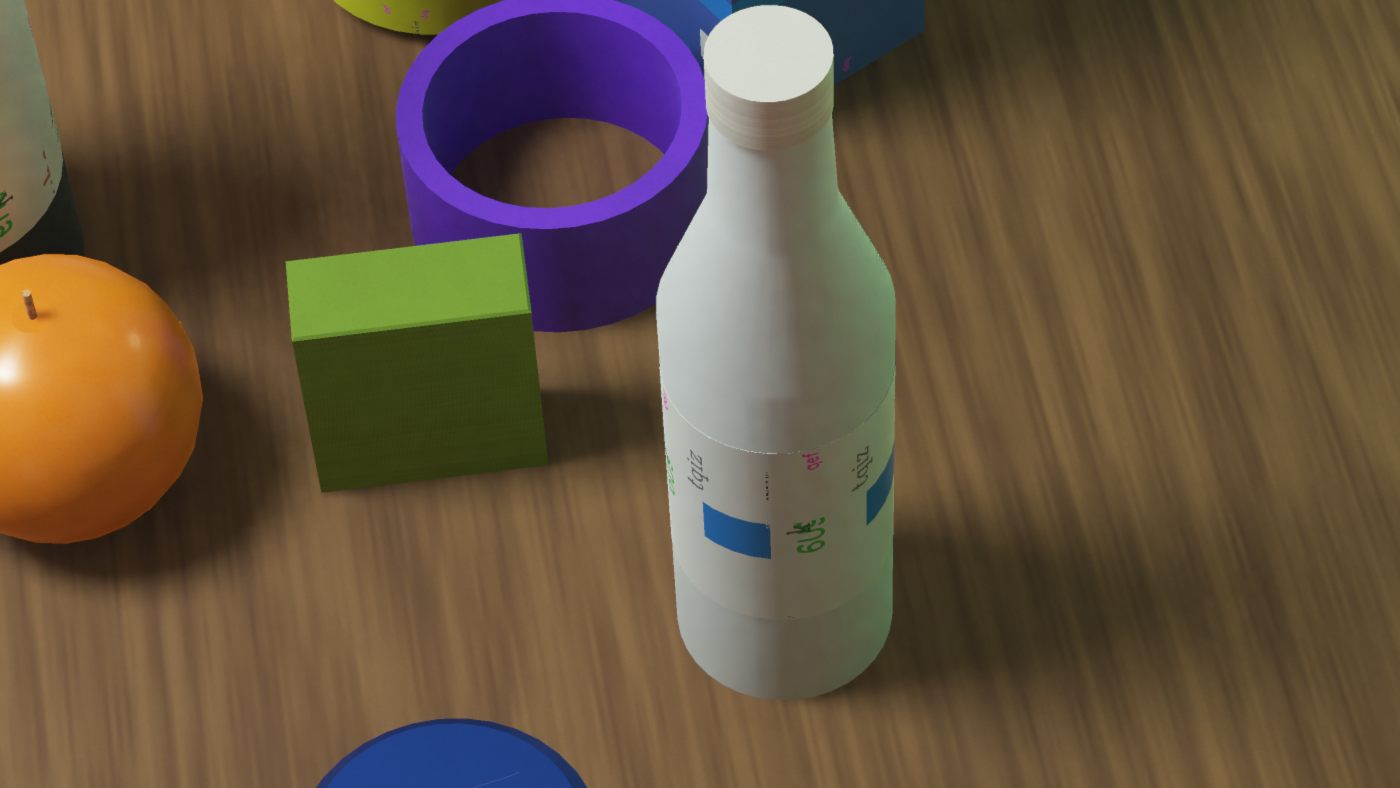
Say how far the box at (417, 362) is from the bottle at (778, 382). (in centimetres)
Straight line: 15.2 cm.
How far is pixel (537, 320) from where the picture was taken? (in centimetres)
Roughly 113.2 cm from the viewpoint.
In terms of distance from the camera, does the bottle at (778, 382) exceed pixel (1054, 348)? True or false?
false
